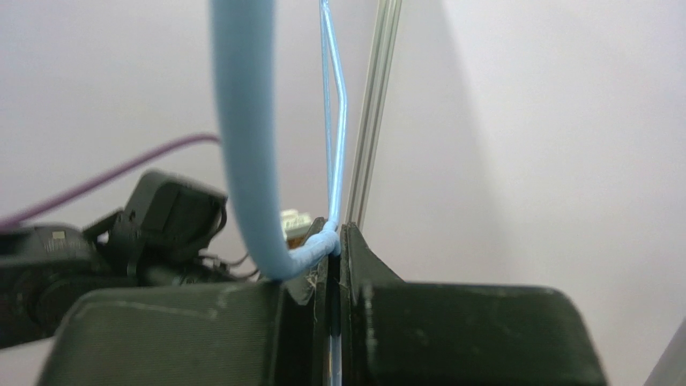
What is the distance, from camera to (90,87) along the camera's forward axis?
1.613 ft

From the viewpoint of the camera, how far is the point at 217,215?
11.09 inches

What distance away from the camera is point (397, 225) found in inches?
28.05

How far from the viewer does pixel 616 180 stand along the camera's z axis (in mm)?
423

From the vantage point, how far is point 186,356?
3.1 cm

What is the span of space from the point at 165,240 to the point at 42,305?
78 mm

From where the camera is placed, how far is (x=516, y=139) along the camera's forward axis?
515mm

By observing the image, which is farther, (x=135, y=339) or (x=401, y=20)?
(x=401, y=20)

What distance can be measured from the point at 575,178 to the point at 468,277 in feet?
0.762

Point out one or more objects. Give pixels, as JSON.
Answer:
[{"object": "thin pale-blue wire clothes hanger", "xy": [241, 120]}]

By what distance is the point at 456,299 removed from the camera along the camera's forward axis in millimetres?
34

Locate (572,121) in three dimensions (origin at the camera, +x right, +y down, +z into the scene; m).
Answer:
(0.312, -0.094, 0.457)

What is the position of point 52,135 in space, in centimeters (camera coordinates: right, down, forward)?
(-41.2, -8.1, 49.3)

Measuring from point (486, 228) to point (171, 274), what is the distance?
474 mm

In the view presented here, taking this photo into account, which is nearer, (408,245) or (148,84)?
(148,84)

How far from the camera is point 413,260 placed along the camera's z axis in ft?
2.248

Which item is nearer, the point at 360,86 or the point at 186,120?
the point at 186,120

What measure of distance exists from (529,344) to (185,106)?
586 mm
